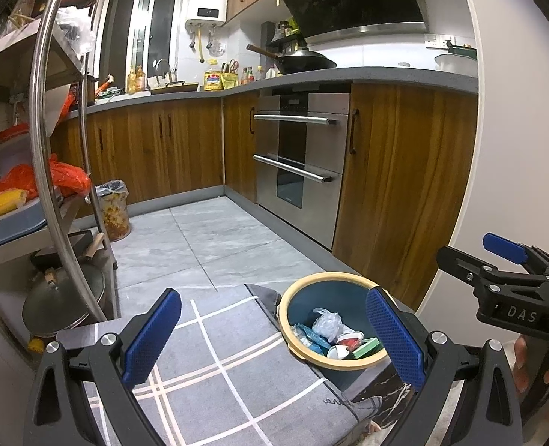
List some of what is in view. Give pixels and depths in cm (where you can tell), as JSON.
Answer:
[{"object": "crumpled clear bag", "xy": [327, 323]}, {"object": "grey checked mat", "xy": [217, 386], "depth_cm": 30.7}]

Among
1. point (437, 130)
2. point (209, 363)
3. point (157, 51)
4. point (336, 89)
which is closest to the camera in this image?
point (209, 363)

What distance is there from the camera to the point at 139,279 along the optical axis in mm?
859

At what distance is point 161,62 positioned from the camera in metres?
1.52

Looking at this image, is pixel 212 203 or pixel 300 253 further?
pixel 212 203

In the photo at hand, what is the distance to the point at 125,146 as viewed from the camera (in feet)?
3.88

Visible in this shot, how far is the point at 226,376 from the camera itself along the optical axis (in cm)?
32.7

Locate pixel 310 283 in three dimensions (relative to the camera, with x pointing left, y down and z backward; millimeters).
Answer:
(-85, 141, -523)

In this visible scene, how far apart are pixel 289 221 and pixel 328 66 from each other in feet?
2.93

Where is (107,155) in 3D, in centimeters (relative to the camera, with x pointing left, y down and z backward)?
(104.7, -42.9, -113.3)

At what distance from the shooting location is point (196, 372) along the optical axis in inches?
12.84

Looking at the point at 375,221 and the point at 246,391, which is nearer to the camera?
the point at 246,391

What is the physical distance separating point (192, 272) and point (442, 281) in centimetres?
91.3

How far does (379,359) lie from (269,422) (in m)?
0.21

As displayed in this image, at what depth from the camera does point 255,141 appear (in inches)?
47.43

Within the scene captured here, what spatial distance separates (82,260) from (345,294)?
831mm

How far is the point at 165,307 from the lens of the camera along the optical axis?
0.09 meters

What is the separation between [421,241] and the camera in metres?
0.57
